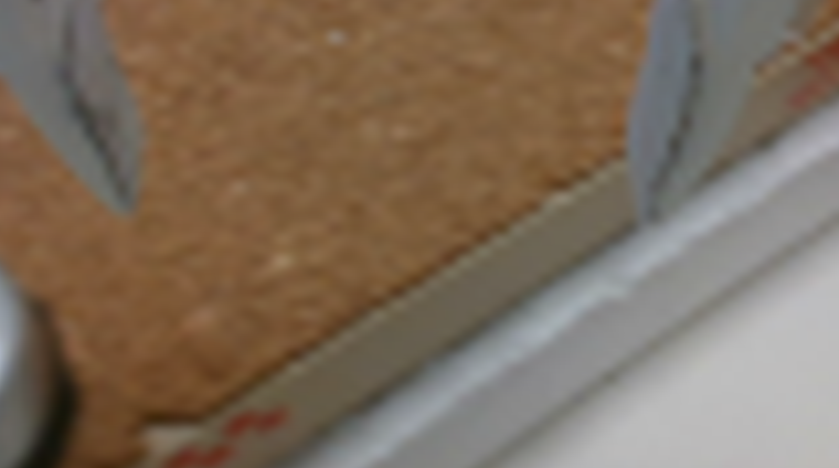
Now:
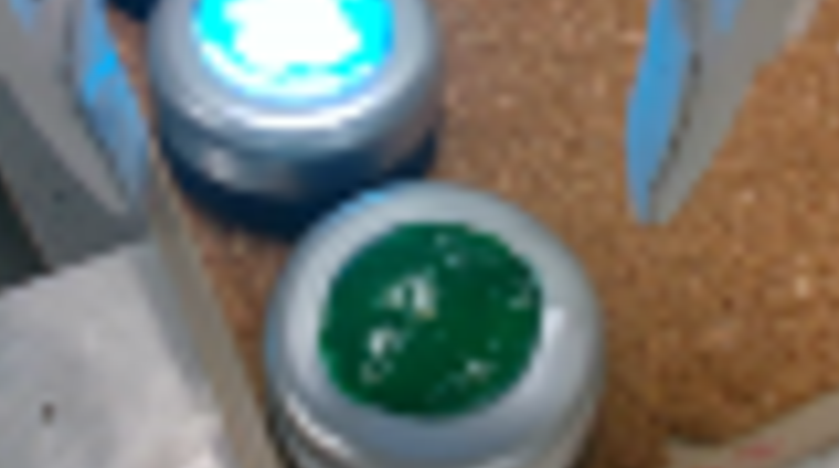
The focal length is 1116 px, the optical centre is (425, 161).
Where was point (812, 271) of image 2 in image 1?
[292, 247]
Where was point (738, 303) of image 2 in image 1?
[219, 288]
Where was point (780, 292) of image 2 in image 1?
[260, 271]
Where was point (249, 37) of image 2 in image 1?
out of view
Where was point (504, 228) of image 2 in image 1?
out of view
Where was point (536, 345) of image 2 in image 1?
out of view
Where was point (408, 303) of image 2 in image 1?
out of view
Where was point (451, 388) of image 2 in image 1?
out of view
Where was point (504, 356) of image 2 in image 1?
out of view
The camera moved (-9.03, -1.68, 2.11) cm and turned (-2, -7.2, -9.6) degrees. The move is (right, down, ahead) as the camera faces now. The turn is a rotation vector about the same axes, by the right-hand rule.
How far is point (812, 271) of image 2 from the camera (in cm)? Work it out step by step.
In image 1: (292, 247)
Lens distortion: small
Corrected for the turn = (292, 247) rotated by (2, 7.2, 9.6) degrees = (423, 196)
Shift in x = 423 − 812 = -389 px
Pixels from centre = 423 − 425 = -2 px
Depth = (focal length × move right − pixels from centre × move ahead) / shift = (1116 × (-9.03) − (-2) × 2.11) / (-389) = (-10077.48 − (-4.22)) / (-389) = -10073.26 / (-389) = 25.9 cm
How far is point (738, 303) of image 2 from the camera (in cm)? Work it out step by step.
In image 1: (219, 288)
Lens distortion: small
Corrected for the turn = (219, 288) rotated by (2, 7.2, 9.6) degrees = (347, 223)
Shift in x = 347 − 738 = -391 px
Pixels from centre = 347 − 425 = -78 px
Depth = (focal length × move right − pixels from centre × move ahead) / shift = (1116 × (-9.03) − (-78) × 2.11) / (-391) = (-10077.48 − (-164.58)) / (-391) = -9912.9 / (-391) = 25.4 cm
